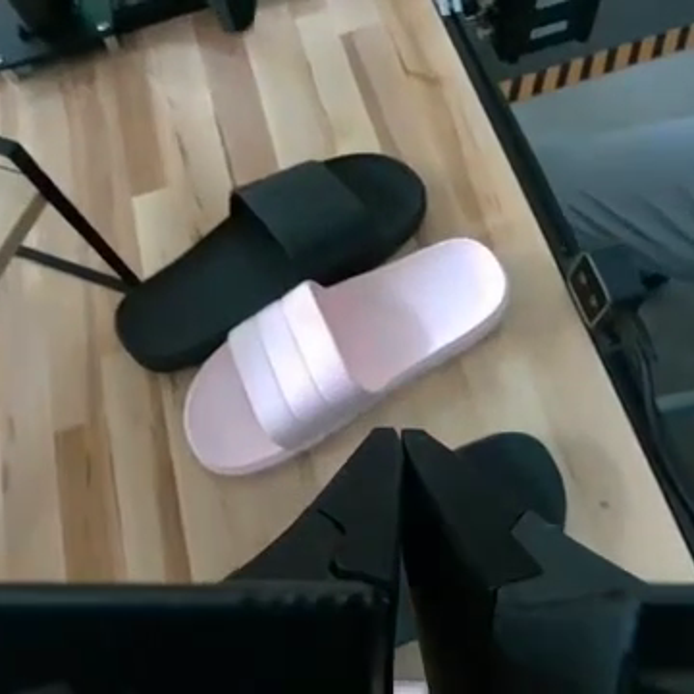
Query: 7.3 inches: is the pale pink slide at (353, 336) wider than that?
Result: nope
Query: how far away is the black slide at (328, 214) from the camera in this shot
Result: I'd say 45.1 centimeters.
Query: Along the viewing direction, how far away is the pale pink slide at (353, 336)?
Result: 45.5 centimeters from the camera.
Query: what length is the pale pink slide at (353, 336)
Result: Somewhere around 25.0 centimeters.
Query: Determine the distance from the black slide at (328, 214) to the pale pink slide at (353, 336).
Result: About 8.9 centimeters apart.
